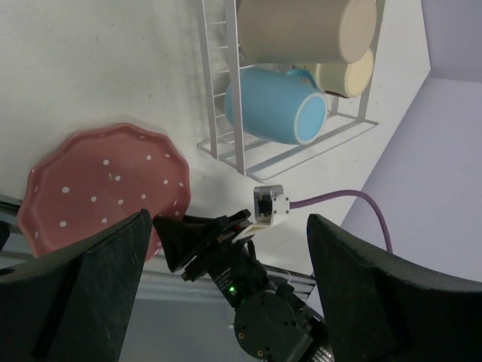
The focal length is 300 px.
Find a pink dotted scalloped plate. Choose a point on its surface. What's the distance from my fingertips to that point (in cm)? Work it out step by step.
Where the fingertips would meet: pixel (228, 218), depth ≈ 14.9 cm
Pink dotted scalloped plate: pixel (98, 188), depth ≈ 33.9 cm
Ahead = object depth - fingertip depth = 33.9 - 14.9 = 19.0 cm
Right of the fingertips ≈ -15.8 cm
Down from the fingertips ≈ -1.1 cm
Distance = sqrt(ahead^2 + right^2 + down^2) = sqrt(19.0^2 + (-15.8)^2 + (-1.1)^2) = 24.7 cm
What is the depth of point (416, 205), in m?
0.805
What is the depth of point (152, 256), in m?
0.415
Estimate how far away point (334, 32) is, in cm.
26.0
